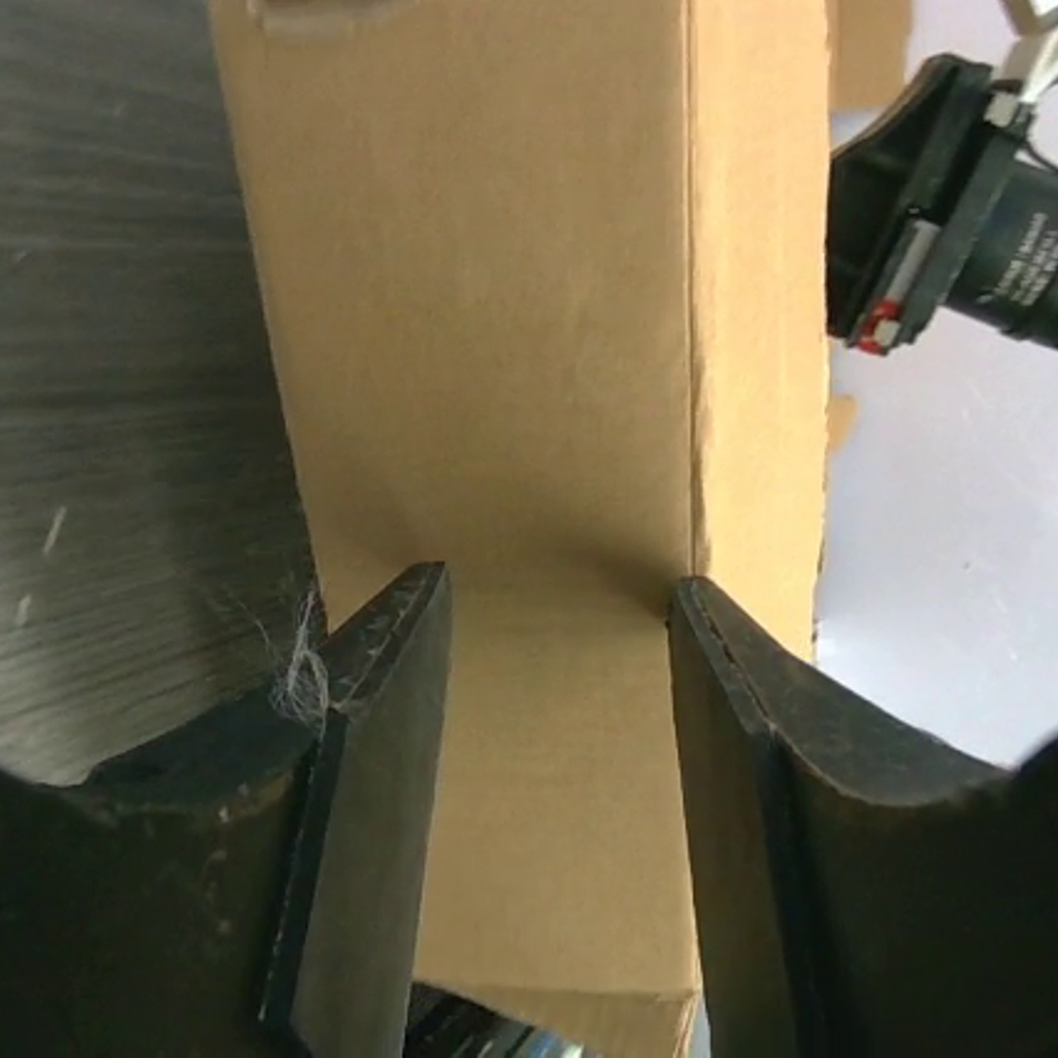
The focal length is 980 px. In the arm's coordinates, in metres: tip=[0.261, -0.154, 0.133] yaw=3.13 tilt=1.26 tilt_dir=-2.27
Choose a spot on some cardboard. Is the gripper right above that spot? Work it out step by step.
Cardboard: pixel (527, 113)
Spot straight below the gripper: (550, 576)
Offset right in the picture ~ -0.019 m
Offset up in the picture ~ 0.064 m
Picture right, in the arm's axes = (cos(yaw), sin(yaw)) = (cos(3.13), sin(3.13)) = (-1.000, 0.012)
Picture up, in the arm's axes = (-sin(yaw), cos(yaw)) = (-0.012, -1.000)
Move = offset right * picture right + offset up * picture up = -0.019 * (-1.000, 0.012) + 0.064 * (-0.012, -1.000) = (0.018, -0.064) m
Target = tip + move = (0.261, -0.154) + (0.018, -0.064) = (0.279, -0.218) m
Distance to move = sqrt(0.018**2 + (-0.064)**2) = 0.066 m
Lined up (within 0.02 m)? 0.066 >= 0.02, so no
